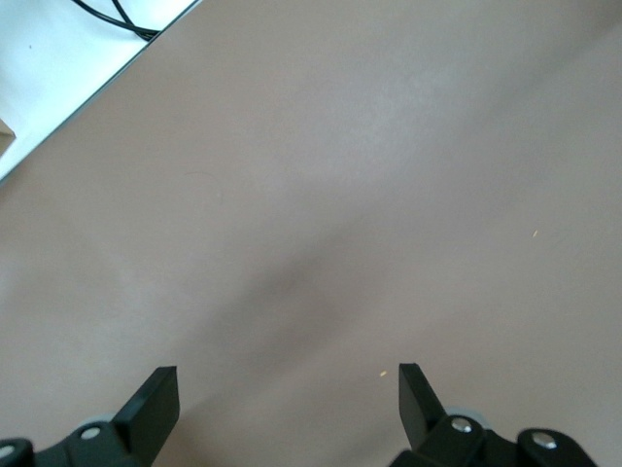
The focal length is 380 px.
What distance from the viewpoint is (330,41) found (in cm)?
41.2

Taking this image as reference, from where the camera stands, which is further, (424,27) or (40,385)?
(40,385)

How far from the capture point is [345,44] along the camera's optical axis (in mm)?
411

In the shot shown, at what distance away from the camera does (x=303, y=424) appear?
48.1cm

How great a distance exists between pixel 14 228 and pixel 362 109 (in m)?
0.458

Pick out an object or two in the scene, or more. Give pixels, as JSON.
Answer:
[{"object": "cable", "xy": [95, 14]}]

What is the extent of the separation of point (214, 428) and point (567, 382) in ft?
1.458

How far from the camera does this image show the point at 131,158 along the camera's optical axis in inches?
17.63

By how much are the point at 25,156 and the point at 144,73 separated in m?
0.184

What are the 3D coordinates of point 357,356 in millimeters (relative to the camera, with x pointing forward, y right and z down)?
(462, 54, 149)

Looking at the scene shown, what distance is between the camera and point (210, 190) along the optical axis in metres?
0.446

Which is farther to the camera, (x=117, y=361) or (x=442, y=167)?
(x=117, y=361)

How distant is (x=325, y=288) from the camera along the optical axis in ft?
1.487

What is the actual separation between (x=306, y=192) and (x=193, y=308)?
20.3cm

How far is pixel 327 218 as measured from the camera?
441mm

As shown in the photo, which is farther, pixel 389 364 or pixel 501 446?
pixel 389 364

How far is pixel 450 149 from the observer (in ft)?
1.375

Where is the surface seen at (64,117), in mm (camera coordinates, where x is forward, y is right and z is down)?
(450, -301, -142)
